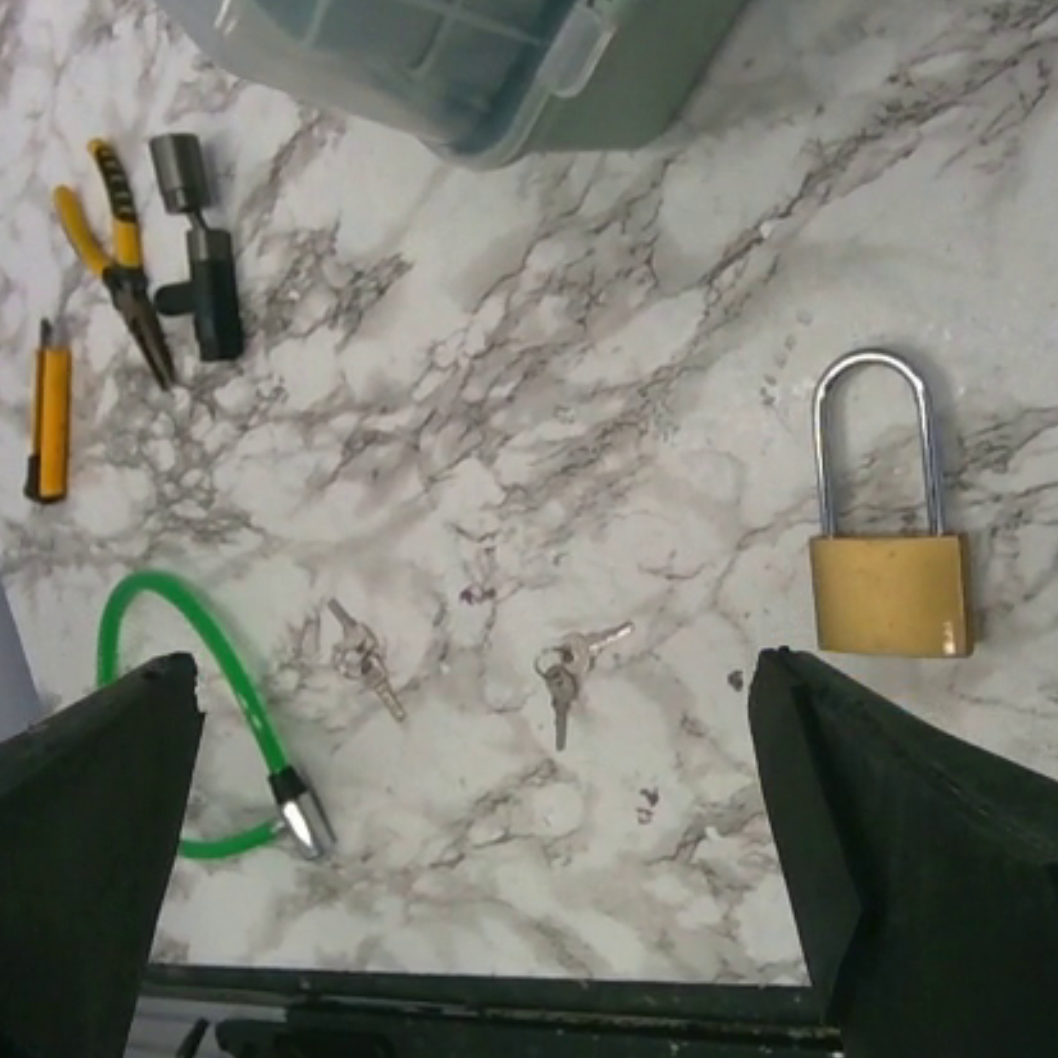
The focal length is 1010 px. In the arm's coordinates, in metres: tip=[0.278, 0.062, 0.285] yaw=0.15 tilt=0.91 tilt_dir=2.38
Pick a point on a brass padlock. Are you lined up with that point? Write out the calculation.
Brass padlock: pixel (890, 595)
Where the gripper would land if it went straight down: (982, 467)
Gap right in the picture ~ -0.025 m
Gap up in the picture ~ -0.048 m
Picture right, in the arm's axes = (cos(yaw), sin(yaw)) = (cos(0.15), sin(0.15)) = (0.989, 0.149)
Picture up, in the arm's axes = (-sin(yaw), cos(yaw)) = (-0.149, 0.989)
Move = gap right * picture right + gap up * picture up = -0.025 * (0.989, 0.149) + (-0.048) * (-0.149, 0.989) = (-0.018, -0.051) m
New position = tip + move = (0.278, 0.062) + (-0.018, -0.051) = (0.260, 0.011) m
Length of the move = sqrt((-0.018)**2 + (-0.051)**2) = 0.054 m
Lined up (within 0.02 m)? 0.054 >= 0.02, so no
